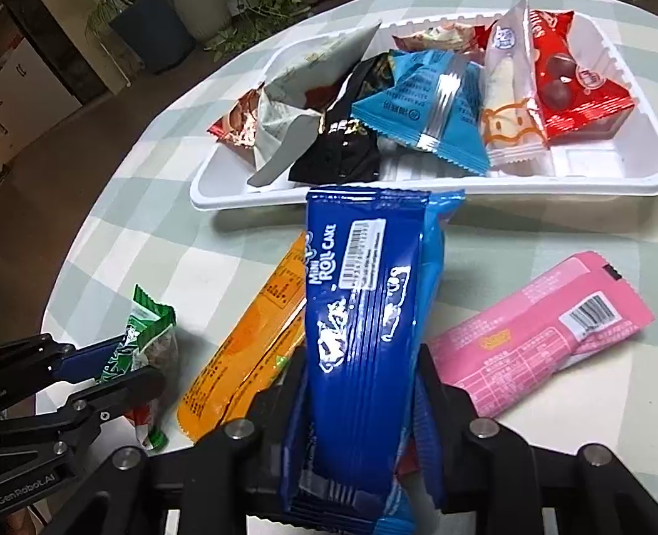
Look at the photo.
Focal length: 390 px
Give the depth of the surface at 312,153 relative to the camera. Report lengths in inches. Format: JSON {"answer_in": 8.5}
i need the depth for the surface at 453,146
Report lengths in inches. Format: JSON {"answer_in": 7.3}
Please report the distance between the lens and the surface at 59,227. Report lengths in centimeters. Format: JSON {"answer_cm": 165.6}
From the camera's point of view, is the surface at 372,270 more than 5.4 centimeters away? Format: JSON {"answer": true}
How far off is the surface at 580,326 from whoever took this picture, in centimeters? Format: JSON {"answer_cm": 11.9}
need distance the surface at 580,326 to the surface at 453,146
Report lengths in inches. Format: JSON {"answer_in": 4.4}
